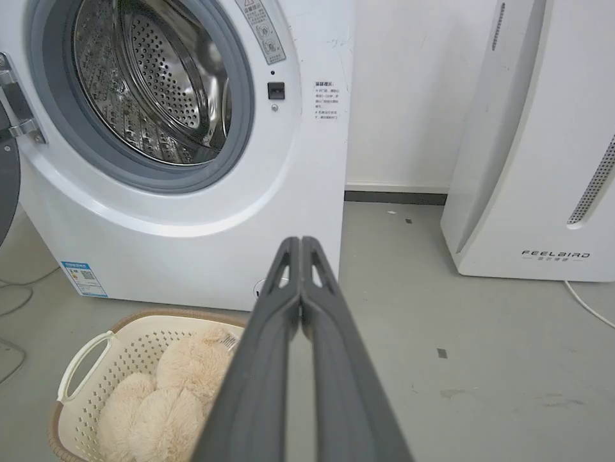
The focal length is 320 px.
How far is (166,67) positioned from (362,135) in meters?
0.557

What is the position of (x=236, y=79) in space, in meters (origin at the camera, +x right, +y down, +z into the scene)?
(-0.094, -0.200, 0.407)

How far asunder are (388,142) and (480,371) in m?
0.639

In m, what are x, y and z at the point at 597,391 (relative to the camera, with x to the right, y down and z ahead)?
(0.524, 0.291, 0.567)

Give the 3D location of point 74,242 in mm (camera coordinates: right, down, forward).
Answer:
(-475, 23, 614)

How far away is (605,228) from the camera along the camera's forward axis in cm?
64.4

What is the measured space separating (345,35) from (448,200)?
0.622m

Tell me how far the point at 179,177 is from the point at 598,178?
0.753 meters

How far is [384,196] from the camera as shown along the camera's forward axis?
1049 mm

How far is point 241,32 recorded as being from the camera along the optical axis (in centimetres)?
37.8

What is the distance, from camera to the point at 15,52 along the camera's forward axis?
1.376ft

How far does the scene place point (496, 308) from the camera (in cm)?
72.4

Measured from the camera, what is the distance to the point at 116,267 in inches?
25.48

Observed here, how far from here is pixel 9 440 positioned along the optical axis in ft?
1.655

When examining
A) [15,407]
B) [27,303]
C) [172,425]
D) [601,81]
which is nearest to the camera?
[172,425]

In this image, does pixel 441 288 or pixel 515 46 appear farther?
pixel 441 288

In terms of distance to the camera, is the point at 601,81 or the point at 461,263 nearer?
the point at 601,81

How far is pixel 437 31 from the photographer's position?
772 mm

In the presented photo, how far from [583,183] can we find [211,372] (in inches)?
28.94

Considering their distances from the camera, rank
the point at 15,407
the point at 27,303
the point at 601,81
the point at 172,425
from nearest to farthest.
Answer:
1. the point at 172,425
2. the point at 601,81
3. the point at 15,407
4. the point at 27,303

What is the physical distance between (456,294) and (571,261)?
0.257 metres

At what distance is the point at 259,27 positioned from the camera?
0.371 meters

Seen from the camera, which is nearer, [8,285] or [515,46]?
[515,46]
